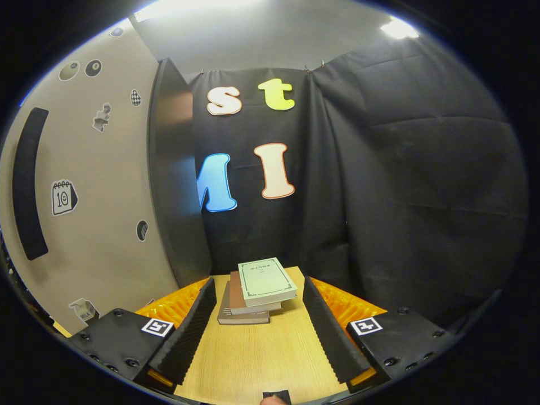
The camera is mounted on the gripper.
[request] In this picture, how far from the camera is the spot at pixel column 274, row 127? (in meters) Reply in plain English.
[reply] The camera is separated from the spot at pixel column 274, row 127 by 0.844 meters.
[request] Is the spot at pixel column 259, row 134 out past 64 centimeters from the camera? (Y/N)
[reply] Y
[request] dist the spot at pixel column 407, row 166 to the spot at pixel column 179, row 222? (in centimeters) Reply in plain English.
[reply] distance from the spot at pixel column 407, row 166 to the spot at pixel column 179, row 222 is roughly 82.0 centimeters
